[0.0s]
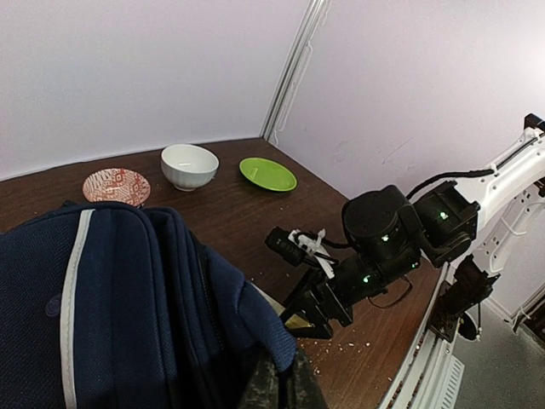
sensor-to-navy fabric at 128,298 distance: 11.5 cm
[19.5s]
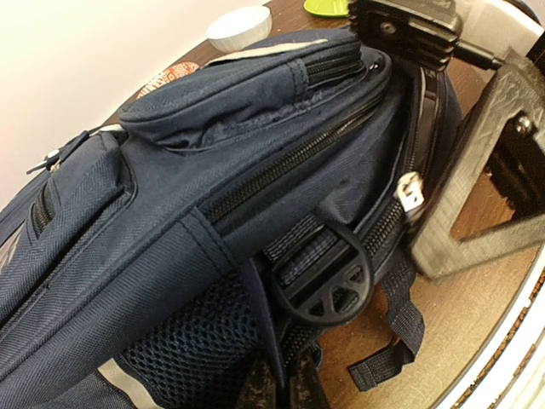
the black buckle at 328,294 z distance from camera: 8.6 cm
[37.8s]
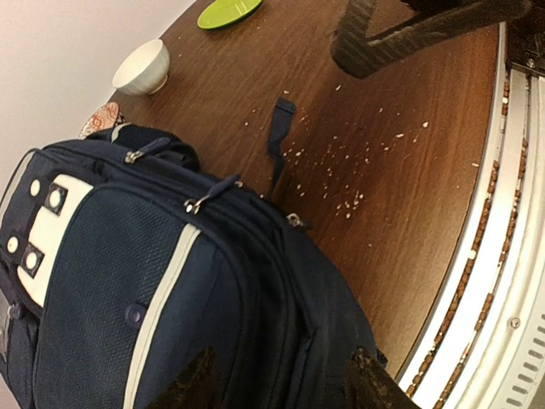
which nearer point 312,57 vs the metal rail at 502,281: the metal rail at 502,281
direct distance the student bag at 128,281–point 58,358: 9.4 cm
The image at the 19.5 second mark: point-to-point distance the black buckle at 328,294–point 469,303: 20.2 cm
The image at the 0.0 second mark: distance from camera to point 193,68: 63.0 cm
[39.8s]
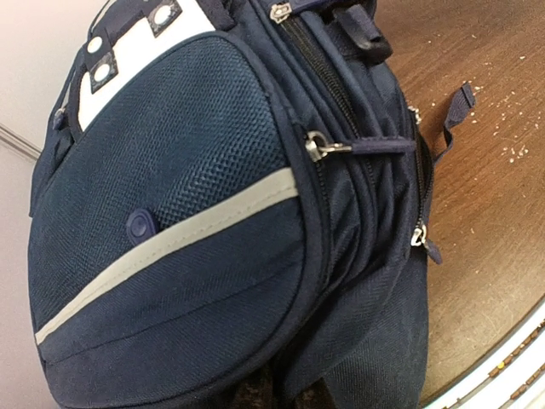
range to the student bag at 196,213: 8.9 cm
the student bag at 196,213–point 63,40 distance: 62.3 cm
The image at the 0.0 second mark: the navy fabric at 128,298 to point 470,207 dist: 33.4 cm
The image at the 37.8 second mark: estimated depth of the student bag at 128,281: 16.1 cm
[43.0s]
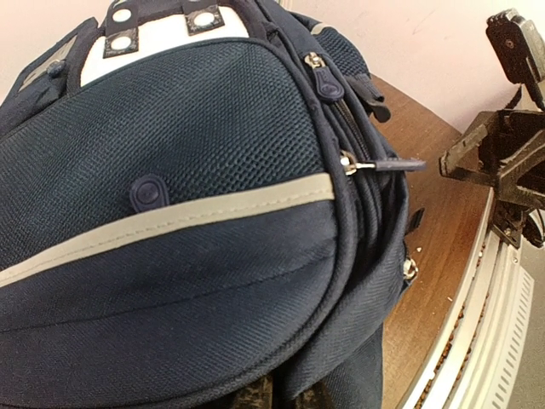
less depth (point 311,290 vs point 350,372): point 311,290
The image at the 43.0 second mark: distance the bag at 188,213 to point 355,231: 5.6 cm
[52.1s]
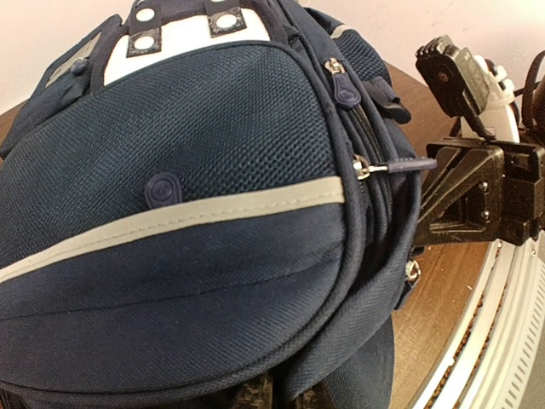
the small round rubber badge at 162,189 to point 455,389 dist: 29.2 cm
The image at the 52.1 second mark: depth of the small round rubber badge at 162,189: 8.7 cm
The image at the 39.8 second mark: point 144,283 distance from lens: 8.9 cm
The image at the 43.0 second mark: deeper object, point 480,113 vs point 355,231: point 480,113
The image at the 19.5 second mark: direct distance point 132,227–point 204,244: 2.5 cm
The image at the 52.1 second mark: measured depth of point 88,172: 9.2 cm
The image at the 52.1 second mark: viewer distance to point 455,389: 20.1 cm
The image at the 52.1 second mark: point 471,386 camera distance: 20.2 cm
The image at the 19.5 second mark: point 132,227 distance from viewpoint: 8.4 cm
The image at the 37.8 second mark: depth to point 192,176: 19.7 cm
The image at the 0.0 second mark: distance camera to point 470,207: 27.9 cm
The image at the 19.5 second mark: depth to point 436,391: 18.2 cm
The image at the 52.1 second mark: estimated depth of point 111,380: 6.7 cm
